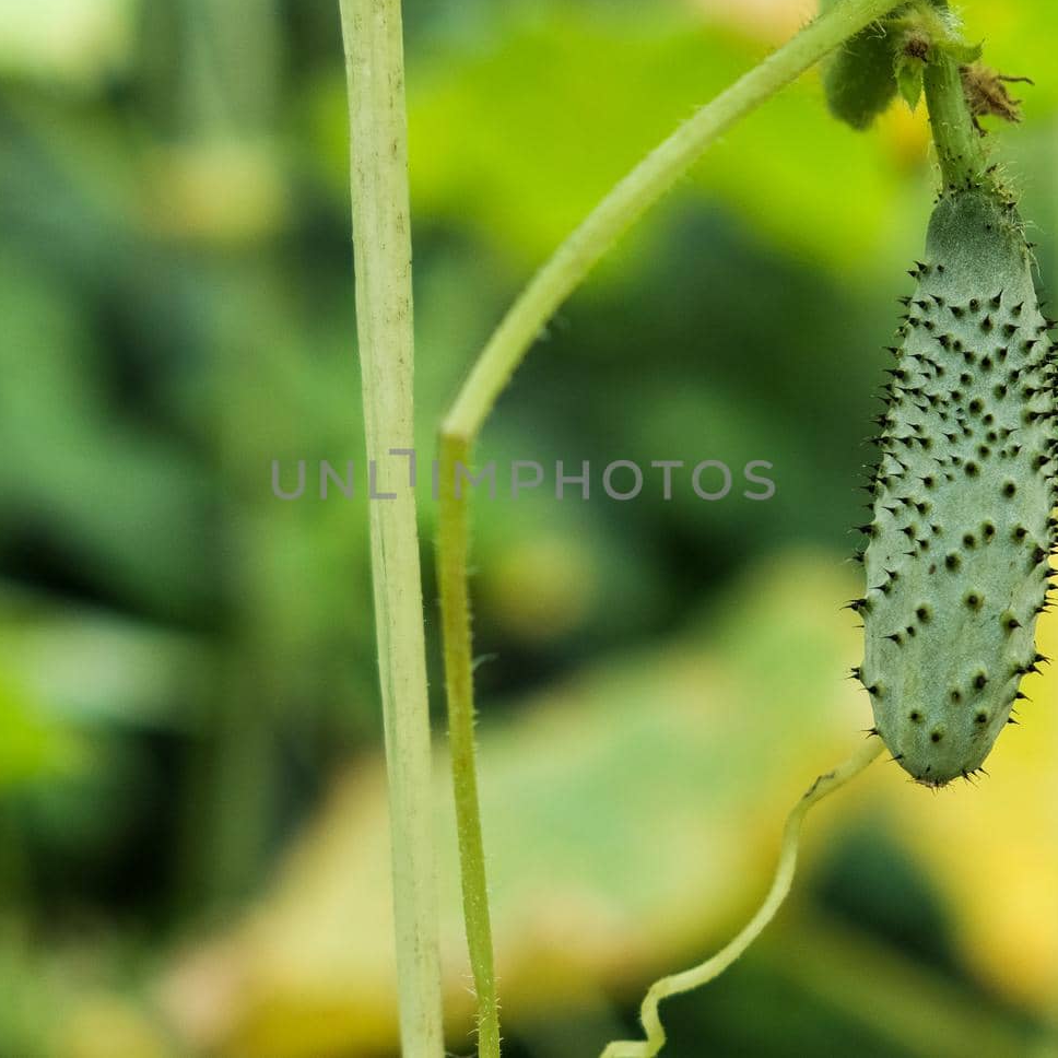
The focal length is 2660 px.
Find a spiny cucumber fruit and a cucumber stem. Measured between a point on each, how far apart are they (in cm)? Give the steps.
Spiny cucumber fruit: at (961, 492), depth ≈ 32.2 cm
Cucumber stem: at (952, 121), depth ≈ 32.6 cm
Gap in the image plane ≈ 4.5 cm
Depth gap = 32.6 - 32.2 = 0.4 cm
Distance = √(gap in the image plane² + depth gap²) = √(4.5² + 0.4²) = 4.5 cm
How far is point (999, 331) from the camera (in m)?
0.328
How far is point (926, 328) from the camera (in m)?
0.330
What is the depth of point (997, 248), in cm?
32.8
